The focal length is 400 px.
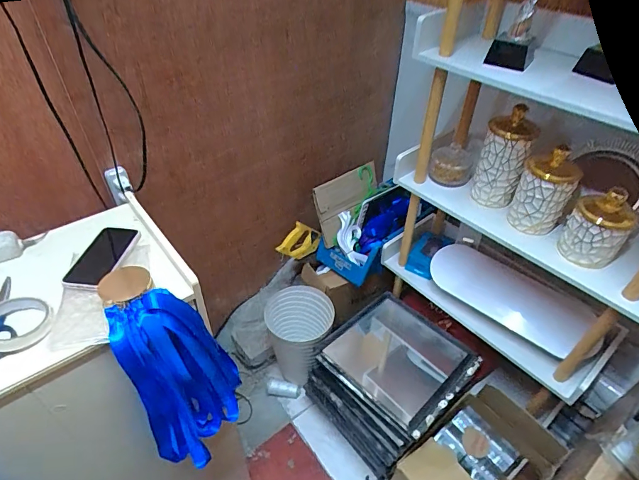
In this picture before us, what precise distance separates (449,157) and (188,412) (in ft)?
2.843

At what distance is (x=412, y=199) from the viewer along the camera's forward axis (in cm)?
111.9

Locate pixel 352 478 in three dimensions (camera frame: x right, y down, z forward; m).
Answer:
(0.101, 0.733, 1.222)

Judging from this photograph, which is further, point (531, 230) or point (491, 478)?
point (491, 478)

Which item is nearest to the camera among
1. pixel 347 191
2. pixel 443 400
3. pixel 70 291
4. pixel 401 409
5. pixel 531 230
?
pixel 70 291

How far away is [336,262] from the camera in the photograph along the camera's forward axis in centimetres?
135.6

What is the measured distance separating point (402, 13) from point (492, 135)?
39.29 inches

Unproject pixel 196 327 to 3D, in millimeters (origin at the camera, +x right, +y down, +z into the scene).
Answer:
(-197, 139, 634)

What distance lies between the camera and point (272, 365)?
4.760 feet

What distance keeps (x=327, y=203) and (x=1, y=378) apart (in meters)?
0.975

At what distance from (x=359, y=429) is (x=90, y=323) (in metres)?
0.826

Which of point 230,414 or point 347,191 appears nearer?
point 230,414

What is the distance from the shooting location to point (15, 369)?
539mm

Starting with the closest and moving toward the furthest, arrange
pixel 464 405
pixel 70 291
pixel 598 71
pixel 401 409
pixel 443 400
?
pixel 70 291 < pixel 598 71 < pixel 443 400 < pixel 464 405 < pixel 401 409

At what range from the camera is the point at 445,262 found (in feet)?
3.818

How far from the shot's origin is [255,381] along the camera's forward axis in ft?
4.797

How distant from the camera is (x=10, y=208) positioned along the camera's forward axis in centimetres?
77.4

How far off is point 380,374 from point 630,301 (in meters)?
0.982

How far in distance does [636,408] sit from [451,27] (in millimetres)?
888

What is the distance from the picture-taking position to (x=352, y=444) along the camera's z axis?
1.182 m

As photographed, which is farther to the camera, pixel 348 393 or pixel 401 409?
pixel 401 409

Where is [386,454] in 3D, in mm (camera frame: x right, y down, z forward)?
(178, 575, 1062)

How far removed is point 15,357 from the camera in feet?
1.784
